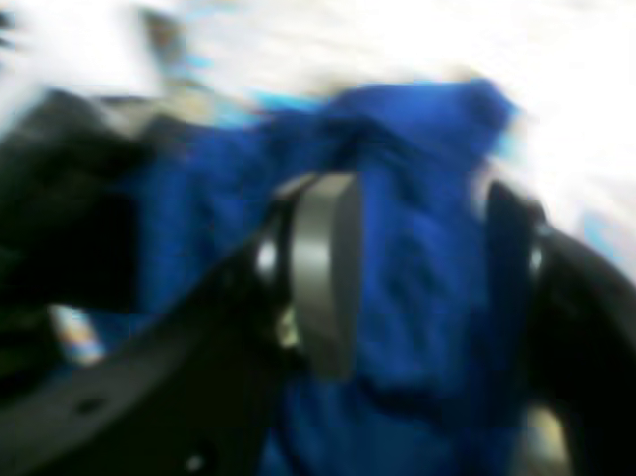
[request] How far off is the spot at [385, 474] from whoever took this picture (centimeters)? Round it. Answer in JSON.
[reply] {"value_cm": 22}
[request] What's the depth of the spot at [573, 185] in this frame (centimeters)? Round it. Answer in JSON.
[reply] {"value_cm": 20}
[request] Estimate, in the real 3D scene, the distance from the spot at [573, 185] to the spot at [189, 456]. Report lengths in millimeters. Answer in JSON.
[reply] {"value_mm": 189}
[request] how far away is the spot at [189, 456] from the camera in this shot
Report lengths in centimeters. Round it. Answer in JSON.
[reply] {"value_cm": 7}
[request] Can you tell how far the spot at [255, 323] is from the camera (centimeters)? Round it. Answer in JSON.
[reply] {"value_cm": 9}
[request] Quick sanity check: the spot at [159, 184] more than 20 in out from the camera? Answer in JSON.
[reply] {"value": false}
